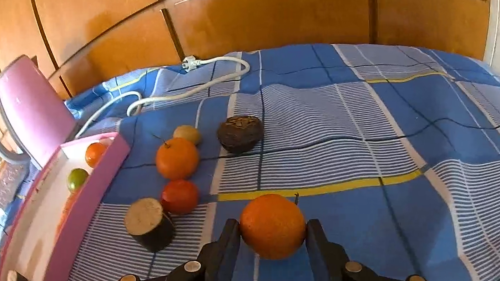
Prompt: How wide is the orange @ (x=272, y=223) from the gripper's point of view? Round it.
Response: 4 cm

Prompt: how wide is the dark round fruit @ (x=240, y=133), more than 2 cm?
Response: Yes

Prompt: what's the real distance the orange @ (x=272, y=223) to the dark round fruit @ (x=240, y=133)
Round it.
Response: 11 cm

